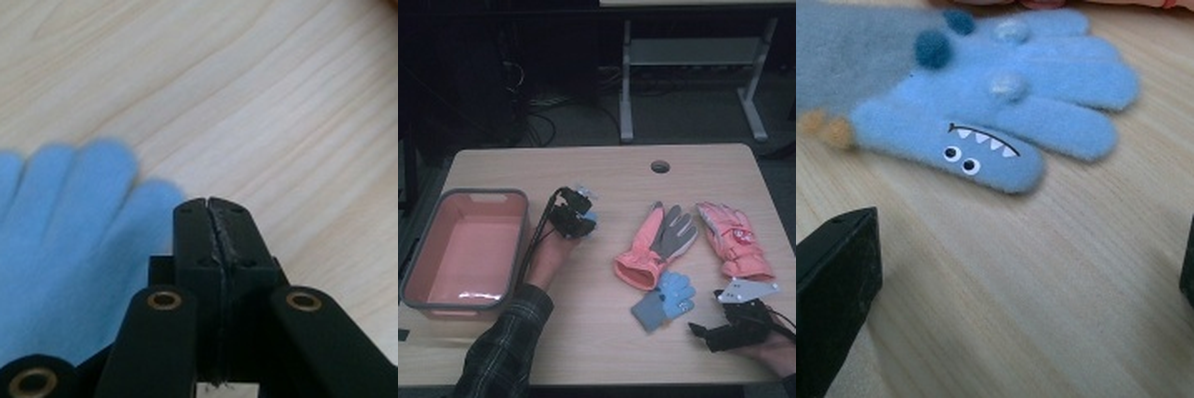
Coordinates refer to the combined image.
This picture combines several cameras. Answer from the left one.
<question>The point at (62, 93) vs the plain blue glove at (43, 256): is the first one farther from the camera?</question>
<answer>Yep.</answer>
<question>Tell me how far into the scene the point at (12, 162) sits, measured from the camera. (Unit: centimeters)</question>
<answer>15</answer>
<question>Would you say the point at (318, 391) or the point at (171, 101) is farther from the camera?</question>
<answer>point at (171, 101)</answer>
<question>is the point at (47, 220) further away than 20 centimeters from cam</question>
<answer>Nope.</answer>
